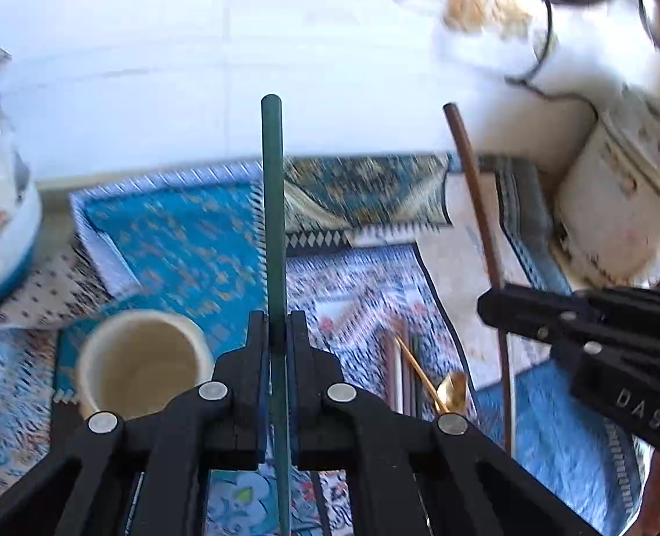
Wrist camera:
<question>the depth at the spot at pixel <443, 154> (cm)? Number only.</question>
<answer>44.5</answer>
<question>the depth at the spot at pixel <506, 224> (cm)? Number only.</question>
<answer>48.8</answer>
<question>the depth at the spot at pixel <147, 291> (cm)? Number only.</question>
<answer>32.4</answer>
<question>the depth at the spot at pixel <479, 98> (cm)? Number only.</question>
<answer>38.2</answer>
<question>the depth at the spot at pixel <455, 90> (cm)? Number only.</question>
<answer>36.8</answer>
